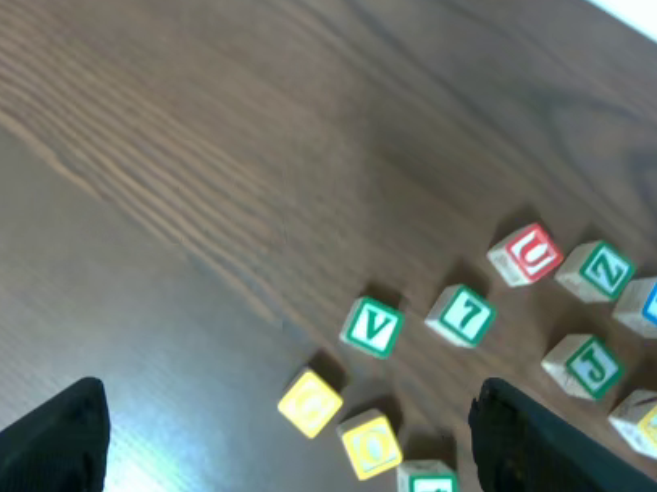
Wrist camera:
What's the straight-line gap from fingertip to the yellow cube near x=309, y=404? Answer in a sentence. Measured from the fingertips, the yellow cube near x=309, y=404 is 24.4 cm away.
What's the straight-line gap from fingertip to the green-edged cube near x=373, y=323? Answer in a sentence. Measured from the fingertips, the green-edged cube near x=373, y=323 is 24.9 cm away.
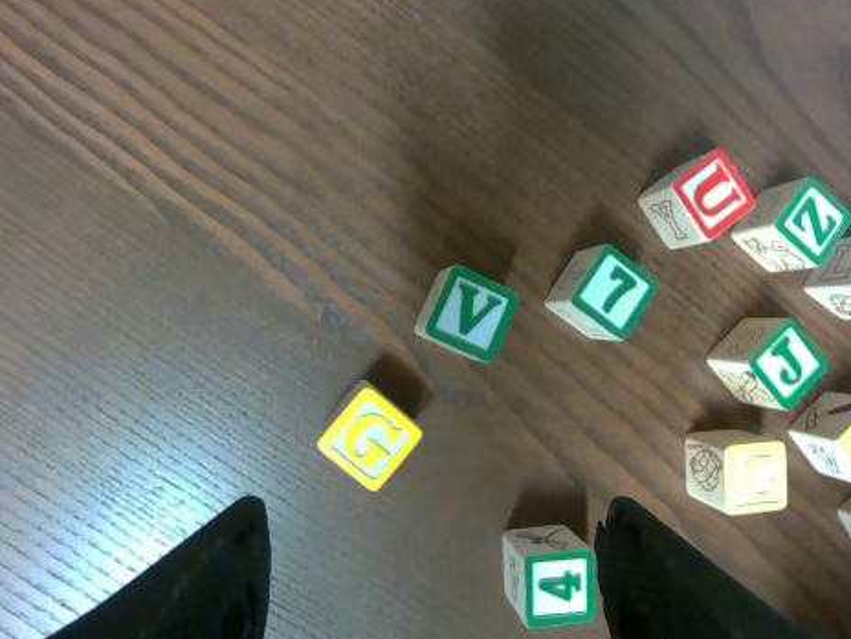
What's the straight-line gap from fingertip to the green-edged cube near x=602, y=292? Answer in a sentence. Measured from the fingertips, the green-edged cube near x=602, y=292 is 17.2 cm away.
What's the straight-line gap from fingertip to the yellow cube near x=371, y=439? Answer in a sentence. Measured from the fingertips, the yellow cube near x=371, y=439 is 13.5 cm away.
